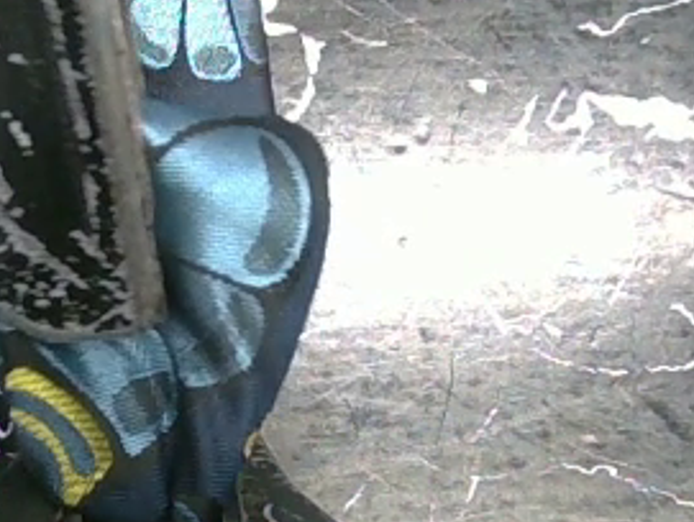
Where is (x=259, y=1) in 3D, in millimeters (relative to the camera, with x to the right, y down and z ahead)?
(-14, -39, 153)

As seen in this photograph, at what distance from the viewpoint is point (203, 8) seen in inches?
5.71

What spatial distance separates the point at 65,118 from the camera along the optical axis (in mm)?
80

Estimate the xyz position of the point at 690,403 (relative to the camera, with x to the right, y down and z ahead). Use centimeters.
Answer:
(5.3, 2.3, 16.6)

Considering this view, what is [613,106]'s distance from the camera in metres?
0.166

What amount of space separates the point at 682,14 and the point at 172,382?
10.8cm

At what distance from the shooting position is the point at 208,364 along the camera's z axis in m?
0.103

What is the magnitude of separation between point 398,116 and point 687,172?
47 mm

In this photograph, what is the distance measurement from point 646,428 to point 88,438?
97 millimetres

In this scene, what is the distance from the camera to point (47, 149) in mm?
82

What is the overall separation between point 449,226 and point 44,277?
0.082 meters

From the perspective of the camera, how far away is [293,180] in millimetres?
103

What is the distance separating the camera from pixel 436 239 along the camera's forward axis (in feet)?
0.525

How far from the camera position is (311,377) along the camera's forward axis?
15.6 centimetres

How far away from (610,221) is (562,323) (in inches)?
0.70

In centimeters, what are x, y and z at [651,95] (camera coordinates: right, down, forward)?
(4.7, -2.6, 16.7)

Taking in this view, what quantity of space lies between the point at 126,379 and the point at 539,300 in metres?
0.080

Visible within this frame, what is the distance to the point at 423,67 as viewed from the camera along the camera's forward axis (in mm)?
160
